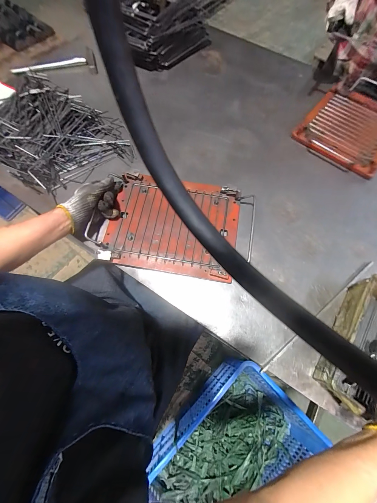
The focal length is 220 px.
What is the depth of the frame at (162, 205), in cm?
53.1
